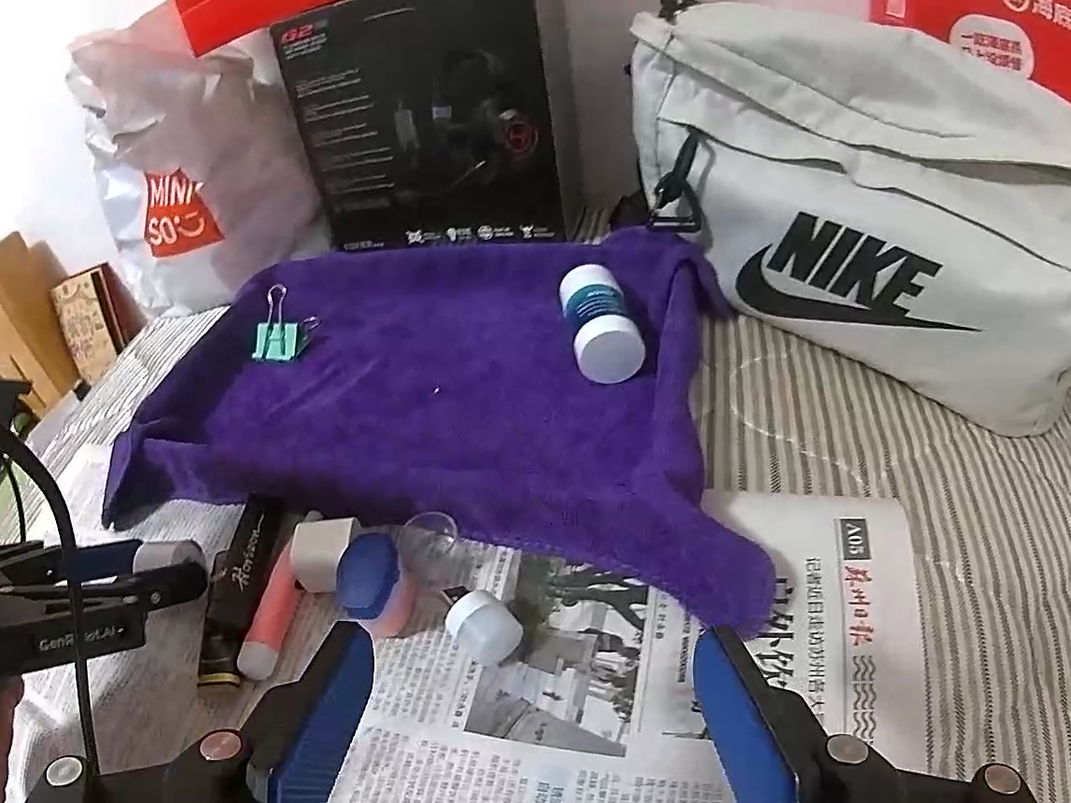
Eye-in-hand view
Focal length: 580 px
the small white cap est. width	2.9 centimetres
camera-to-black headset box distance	35.5 centimetres
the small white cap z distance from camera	21.0 centimetres
